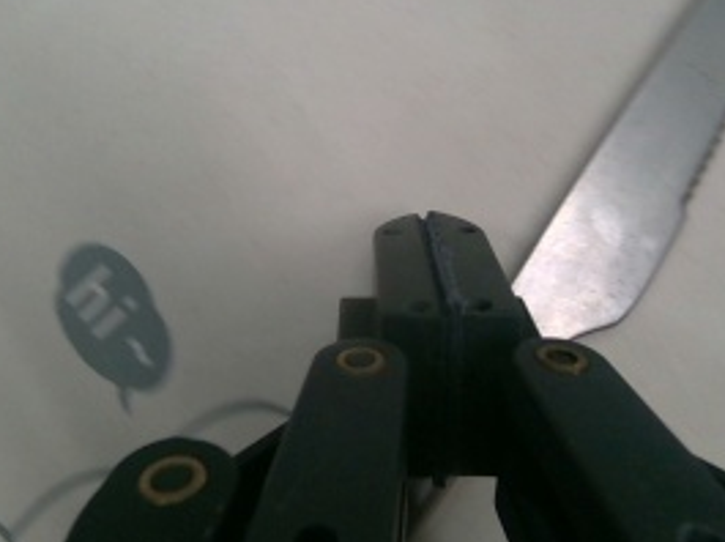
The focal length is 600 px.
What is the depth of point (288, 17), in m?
0.122
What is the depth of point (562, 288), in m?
0.109
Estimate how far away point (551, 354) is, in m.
0.073
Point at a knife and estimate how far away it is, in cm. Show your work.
Pixel: (668, 162)
Opposite edges: (634, 94), (716, 144)
Apparent span = sqrt((716 - 634)**2 + (144 - 94)**2) = 96 px
Real span ~ 1.8 cm
Depth = focal length * real span / apparent span = 600 * 1.8 / 96 = 11.2 cm
